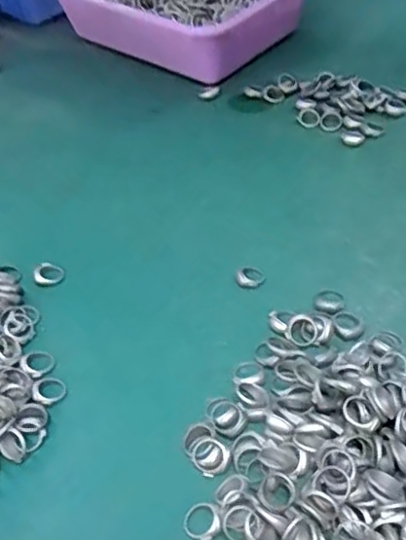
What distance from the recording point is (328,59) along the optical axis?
0.742 metres

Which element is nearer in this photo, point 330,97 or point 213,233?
point 213,233

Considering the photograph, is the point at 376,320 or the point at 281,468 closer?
the point at 281,468

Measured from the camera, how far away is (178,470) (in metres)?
0.393

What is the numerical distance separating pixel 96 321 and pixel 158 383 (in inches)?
3.24

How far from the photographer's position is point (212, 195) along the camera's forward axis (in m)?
0.577

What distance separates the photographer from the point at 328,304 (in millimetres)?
475

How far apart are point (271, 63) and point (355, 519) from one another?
1.840 feet

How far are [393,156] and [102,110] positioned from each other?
309 mm

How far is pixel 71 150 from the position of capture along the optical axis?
650 mm

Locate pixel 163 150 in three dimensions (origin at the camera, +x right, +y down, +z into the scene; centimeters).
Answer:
(-3.9, -11.8, 63.6)

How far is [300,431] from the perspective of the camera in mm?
387

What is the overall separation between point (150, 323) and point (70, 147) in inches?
9.90

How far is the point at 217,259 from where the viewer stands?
0.524 metres

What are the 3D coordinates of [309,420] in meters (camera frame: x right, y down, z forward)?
(0.067, 0.095, 0.389)

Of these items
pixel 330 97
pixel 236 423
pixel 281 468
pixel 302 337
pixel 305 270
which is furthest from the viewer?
pixel 330 97

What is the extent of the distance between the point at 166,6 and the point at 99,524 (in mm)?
581

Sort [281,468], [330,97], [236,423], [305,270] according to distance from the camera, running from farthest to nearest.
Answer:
1. [330,97]
2. [305,270]
3. [236,423]
4. [281,468]

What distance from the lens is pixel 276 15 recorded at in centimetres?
73.4

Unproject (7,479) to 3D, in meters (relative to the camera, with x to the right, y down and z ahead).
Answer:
(-0.126, 0.135, 0.404)

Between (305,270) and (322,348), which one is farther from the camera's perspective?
(305,270)

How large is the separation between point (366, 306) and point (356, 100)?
288mm

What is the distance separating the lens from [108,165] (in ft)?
2.057
